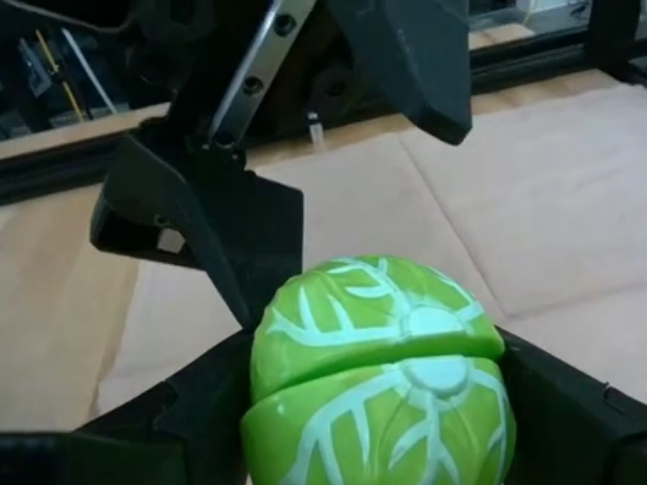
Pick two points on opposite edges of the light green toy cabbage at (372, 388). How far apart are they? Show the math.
Actual size ≈ 4.1 cm
Edge pixels: (252, 388), (503, 388)
Size in the image = 503 - 252 = 251 px
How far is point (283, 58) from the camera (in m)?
0.139
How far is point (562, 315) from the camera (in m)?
0.255
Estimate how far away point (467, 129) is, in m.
0.073
